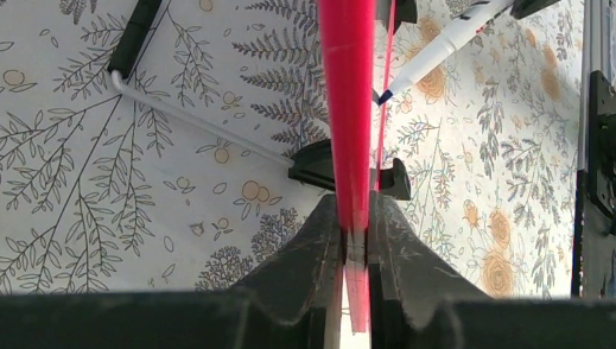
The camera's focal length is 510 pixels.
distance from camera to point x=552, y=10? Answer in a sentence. In camera coordinates, point x=552, y=10 has a depth of 592mm.
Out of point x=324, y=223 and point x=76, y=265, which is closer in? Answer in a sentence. From the camera's viewpoint, the closer of point x=324, y=223 and point x=76, y=265 is point x=324, y=223.
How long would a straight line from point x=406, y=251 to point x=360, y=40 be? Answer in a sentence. From point x=406, y=251 to point x=360, y=40 it is 46mm.
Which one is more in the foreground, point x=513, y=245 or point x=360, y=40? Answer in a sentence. Between point x=513, y=245 and point x=360, y=40, the one closer to the camera is point x=360, y=40.
